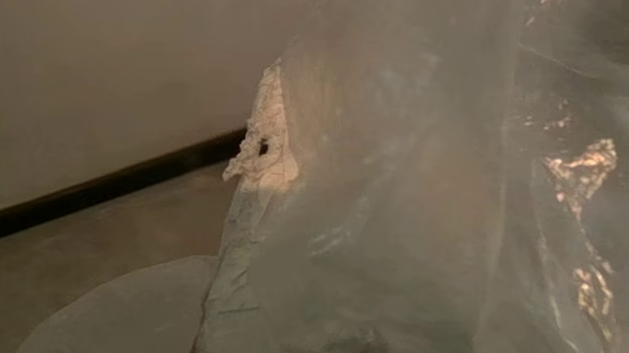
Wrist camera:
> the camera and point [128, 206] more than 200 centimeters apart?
nope
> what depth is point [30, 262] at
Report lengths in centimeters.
84 centimeters
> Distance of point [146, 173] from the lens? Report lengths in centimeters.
90 centimeters
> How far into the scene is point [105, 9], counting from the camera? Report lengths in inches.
29 inches
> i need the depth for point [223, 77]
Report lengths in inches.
36 inches
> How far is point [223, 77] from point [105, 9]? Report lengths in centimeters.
23 centimeters
